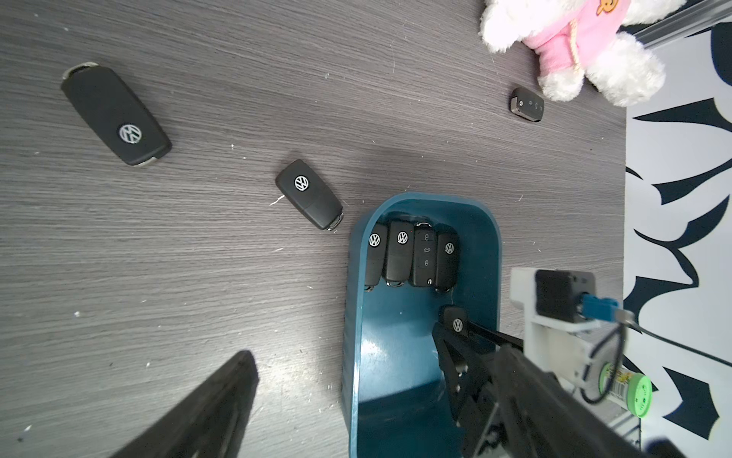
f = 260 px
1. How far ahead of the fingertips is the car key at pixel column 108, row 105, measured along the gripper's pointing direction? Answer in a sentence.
The forward offset of the car key at pixel column 108, row 105 from the gripper's fingertips along the gripper's axis is 5.2 in.
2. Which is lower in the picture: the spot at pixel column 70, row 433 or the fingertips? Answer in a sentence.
The spot at pixel column 70, row 433 is lower in the picture.
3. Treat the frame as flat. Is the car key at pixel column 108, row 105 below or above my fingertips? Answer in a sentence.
In the frame, the car key at pixel column 108, row 105 is above the fingertips.
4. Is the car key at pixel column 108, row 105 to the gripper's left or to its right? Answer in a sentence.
Relative to the gripper, the car key at pixel column 108, row 105 is on the left.
